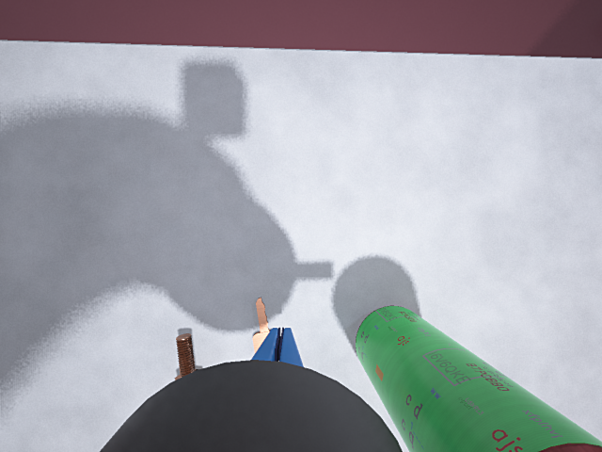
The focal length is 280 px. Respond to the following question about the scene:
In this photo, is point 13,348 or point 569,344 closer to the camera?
point 13,348

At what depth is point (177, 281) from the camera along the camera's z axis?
19.4 cm

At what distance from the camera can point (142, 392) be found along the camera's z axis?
7.62 inches

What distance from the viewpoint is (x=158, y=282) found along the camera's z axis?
19.4cm

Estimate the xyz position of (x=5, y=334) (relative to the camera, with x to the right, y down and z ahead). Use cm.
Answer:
(-19.8, 7.3, 18.8)

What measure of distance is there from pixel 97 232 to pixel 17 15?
4.693 ft

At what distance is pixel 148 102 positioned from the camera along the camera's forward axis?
0.192 metres

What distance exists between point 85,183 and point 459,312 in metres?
0.280

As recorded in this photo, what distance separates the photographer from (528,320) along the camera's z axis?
0.210 meters

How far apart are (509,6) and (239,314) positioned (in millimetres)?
1589

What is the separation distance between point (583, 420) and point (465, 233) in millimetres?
171

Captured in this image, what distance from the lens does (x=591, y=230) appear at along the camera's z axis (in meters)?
0.213

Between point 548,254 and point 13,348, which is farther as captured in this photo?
point 548,254

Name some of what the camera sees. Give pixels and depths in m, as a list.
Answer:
- can [455,393]: 0.103 m
- bolt [185,355]: 0.183 m
- key [262,325]: 0.195 m

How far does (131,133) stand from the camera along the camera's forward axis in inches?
7.54

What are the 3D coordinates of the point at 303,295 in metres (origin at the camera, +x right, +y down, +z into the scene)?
(0.002, 0.049, 0.200)

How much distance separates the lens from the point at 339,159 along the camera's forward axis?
0.200 m
